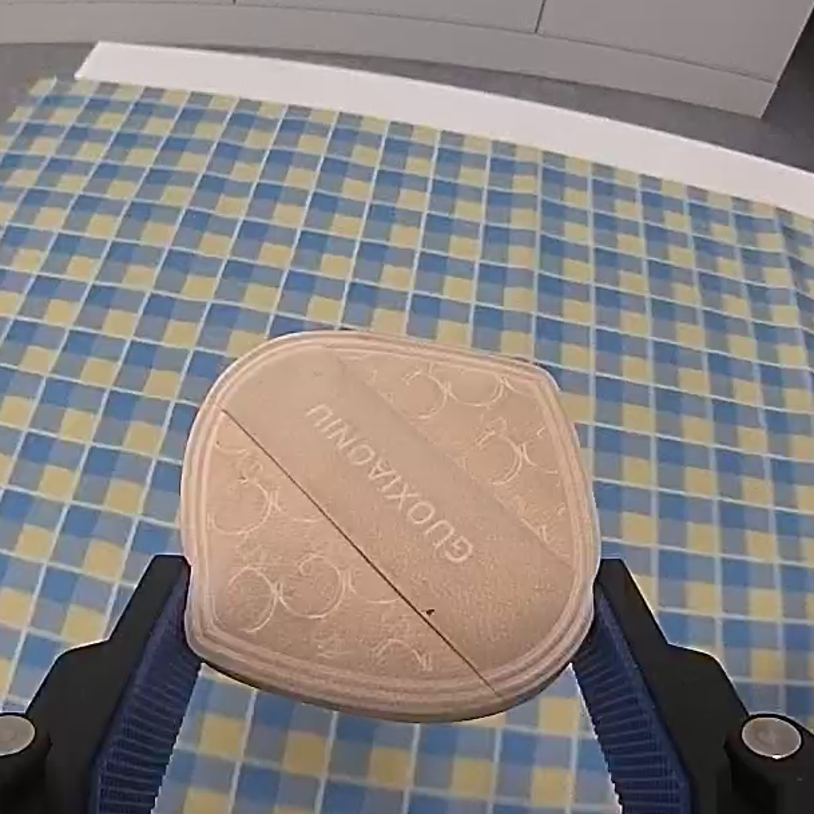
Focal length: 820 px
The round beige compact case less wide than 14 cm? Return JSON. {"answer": true}
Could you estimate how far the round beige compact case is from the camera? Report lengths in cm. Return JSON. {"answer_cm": 11.7}
